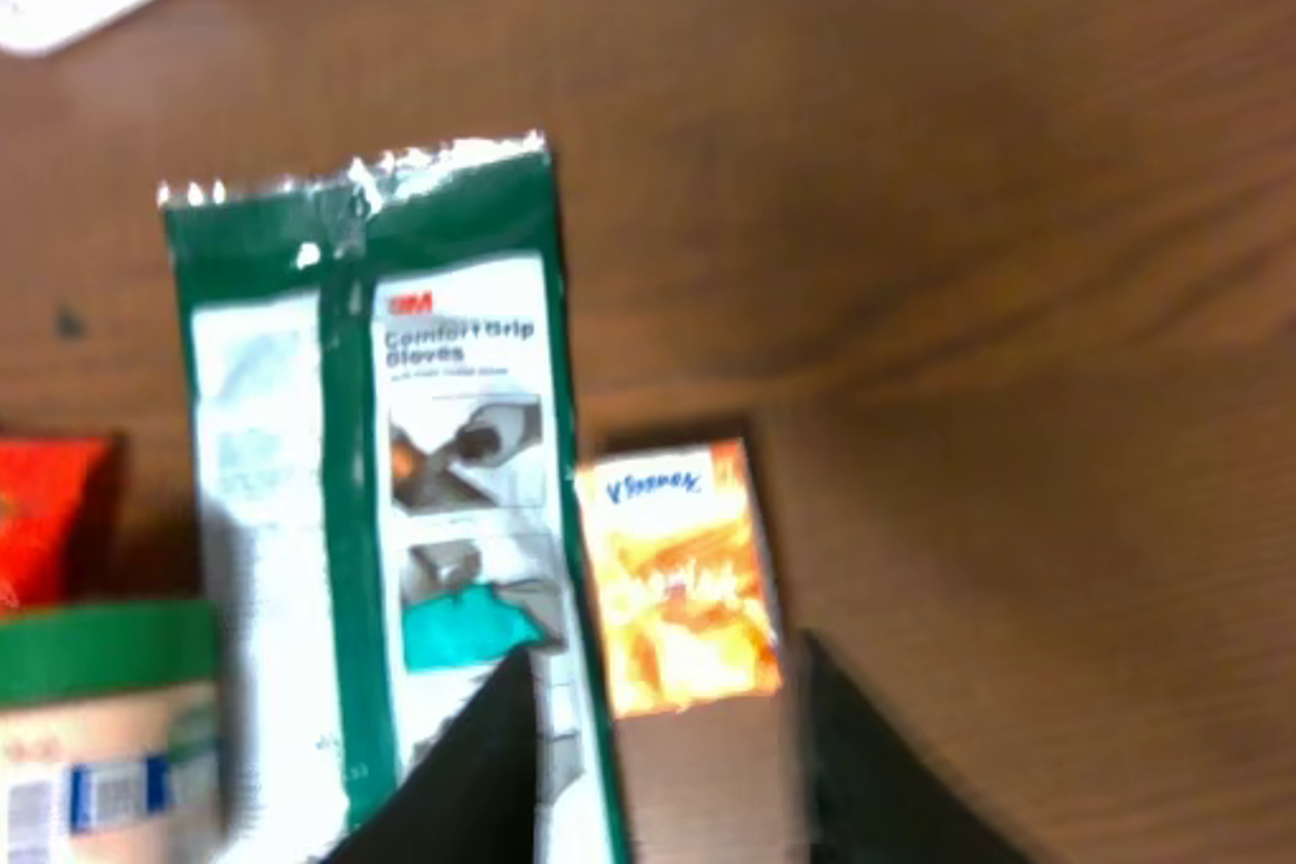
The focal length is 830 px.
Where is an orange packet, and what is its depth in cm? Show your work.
Pixel: (669, 506)
Edges: (661, 451), (700, 702)
Apparent size = √((700 - 661)² + (702 - 451)²) = 254 px
Physical size ≈ 7.3 cm
Distance = focal length × physical size / apparent size = 830 × 7.3 / 254 = 23.9 cm
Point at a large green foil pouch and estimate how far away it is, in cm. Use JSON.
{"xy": [369, 283], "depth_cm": 29.0}
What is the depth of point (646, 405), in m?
0.28
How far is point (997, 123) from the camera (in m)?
0.29
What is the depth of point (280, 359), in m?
0.28
